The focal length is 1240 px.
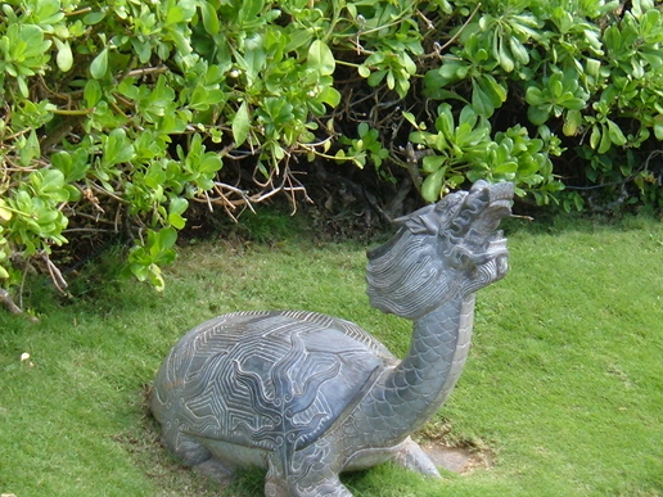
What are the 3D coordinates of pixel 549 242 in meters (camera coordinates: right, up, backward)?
(1.17, 0.03, -6.64)

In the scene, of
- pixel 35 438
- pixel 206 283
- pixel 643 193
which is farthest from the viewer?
pixel 643 193

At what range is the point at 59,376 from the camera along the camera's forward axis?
4946 mm

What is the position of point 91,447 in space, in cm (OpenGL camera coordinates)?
(-89, -74, -462)

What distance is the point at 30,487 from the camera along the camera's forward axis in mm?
4355

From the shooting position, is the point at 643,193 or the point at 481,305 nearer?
the point at 481,305

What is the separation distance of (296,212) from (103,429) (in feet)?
7.11

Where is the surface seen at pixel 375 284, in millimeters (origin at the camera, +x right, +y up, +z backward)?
(151, -123, -4226)

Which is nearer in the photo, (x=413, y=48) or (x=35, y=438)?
(x=35, y=438)

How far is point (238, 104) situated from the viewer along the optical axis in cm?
546

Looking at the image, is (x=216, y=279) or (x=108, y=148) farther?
(x=216, y=279)

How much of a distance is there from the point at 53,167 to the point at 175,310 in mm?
1009

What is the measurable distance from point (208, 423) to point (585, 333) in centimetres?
218

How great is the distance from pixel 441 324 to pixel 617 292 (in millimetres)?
2360

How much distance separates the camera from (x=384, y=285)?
165 inches

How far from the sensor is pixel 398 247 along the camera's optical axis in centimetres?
416

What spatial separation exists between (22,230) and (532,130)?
345 centimetres

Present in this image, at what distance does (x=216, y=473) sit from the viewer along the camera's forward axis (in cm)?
454

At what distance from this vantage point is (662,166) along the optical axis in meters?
7.38

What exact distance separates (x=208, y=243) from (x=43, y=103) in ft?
5.53

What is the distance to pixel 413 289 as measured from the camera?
4.10 meters

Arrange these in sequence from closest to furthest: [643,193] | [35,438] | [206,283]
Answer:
[35,438]
[206,283]
[643,193]

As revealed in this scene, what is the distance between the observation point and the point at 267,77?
17.4 ft
